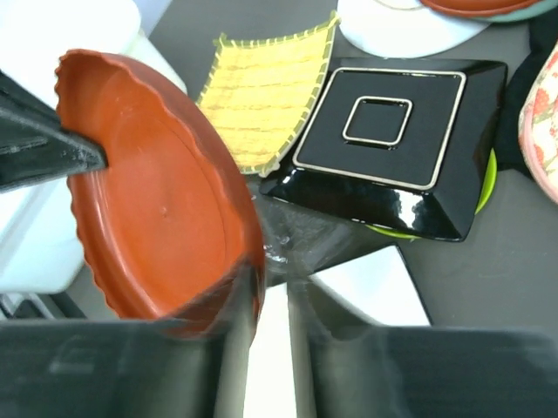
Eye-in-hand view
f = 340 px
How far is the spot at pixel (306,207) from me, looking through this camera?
approximately 35.0 cm

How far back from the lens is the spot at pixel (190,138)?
approximately 13.4 cm

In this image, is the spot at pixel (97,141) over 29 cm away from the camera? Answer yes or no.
no

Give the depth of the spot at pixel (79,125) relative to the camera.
approximately 21.5 cm

